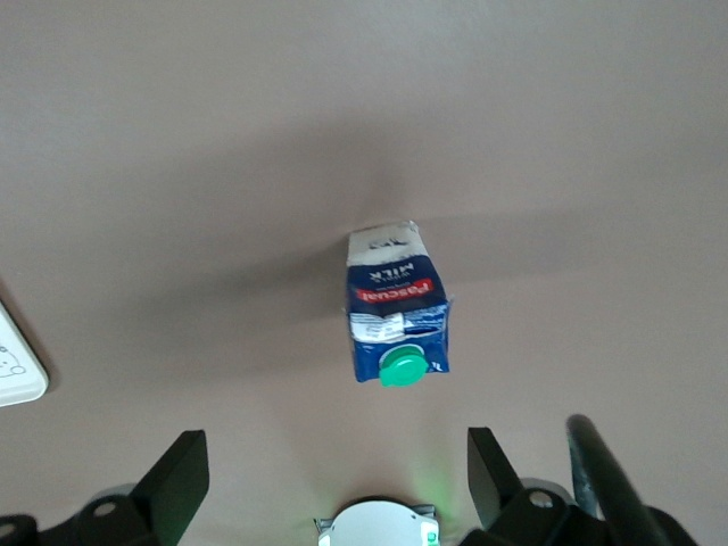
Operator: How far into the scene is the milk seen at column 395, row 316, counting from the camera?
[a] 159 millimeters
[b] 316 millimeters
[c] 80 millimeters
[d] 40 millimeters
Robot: [b]
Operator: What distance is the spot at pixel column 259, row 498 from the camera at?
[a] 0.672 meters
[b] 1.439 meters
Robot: [a]
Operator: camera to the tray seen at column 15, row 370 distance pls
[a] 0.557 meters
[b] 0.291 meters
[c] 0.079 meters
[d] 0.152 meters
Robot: [a]
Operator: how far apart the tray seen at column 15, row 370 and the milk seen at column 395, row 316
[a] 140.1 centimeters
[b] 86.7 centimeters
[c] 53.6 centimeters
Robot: [c]
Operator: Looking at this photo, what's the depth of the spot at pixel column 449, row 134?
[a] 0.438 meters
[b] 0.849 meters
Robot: [a]
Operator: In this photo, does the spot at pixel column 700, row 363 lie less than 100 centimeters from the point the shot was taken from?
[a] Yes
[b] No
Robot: [a]
